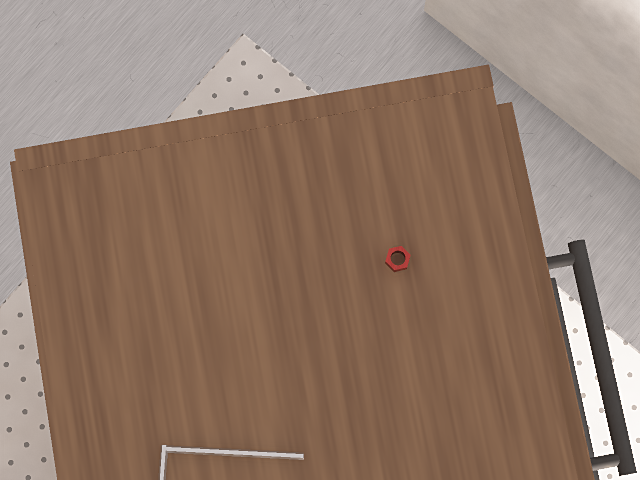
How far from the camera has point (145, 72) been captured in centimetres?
199.9

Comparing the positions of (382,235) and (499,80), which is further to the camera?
(499,80)

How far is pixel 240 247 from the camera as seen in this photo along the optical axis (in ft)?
2.967

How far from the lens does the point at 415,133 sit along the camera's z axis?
918 mm

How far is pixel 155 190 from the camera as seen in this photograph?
912 mm

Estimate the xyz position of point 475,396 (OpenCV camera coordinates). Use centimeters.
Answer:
(8.8, 8.8, 88.6)

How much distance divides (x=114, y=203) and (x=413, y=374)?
0.198m

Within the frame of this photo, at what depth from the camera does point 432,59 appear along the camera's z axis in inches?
78.78

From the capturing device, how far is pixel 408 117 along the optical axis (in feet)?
3.018

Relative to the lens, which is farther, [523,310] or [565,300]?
[565,300]

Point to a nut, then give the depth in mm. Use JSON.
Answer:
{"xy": [394, 266], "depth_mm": 895}

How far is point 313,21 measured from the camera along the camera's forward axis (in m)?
2.012

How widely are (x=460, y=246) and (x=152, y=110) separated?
113.6 centimetres

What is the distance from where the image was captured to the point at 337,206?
0.909 meters

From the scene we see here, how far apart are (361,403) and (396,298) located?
63 mm

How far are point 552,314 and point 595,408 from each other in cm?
39.5

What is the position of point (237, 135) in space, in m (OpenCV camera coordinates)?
(-0.048, -0.061, 0.918)
